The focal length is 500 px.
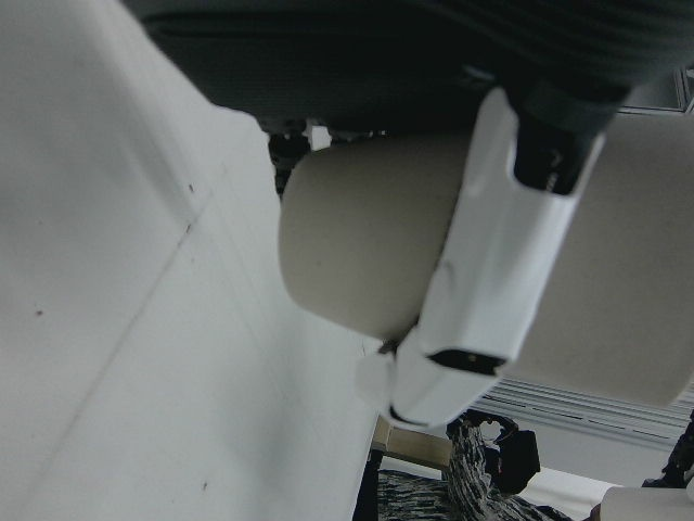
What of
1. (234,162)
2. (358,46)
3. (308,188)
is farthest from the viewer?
(234,162)

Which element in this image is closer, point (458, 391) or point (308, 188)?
point (458, 391)

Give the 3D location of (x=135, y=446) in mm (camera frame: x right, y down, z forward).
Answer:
(-141, 125, 331)

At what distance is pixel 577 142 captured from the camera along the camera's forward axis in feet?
0.234

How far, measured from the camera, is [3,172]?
21.0cm

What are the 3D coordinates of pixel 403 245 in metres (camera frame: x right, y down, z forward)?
(0.011, -0.003, 0.104)

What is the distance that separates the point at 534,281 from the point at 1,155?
0.220 m

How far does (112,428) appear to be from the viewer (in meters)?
0.306

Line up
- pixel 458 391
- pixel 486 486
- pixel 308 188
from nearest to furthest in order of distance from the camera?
pixel 458 391, pixel 308 188, pixel 486 486

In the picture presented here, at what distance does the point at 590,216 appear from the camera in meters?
0.090

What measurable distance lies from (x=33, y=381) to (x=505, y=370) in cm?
23.7

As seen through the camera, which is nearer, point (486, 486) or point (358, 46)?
point (358, 46)

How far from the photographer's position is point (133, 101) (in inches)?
10.85

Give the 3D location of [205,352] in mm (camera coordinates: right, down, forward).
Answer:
(-115, 75, 402)

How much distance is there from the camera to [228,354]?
442 millimetres

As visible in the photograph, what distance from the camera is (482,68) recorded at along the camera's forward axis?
0.078 metres

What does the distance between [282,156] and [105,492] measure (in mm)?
265

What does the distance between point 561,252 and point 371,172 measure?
0.042 metres

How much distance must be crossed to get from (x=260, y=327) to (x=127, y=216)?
0.237 metres

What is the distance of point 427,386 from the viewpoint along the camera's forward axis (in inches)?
3.79

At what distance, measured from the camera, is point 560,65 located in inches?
2.46

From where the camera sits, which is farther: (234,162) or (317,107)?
(234,162)

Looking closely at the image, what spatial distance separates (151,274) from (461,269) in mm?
274
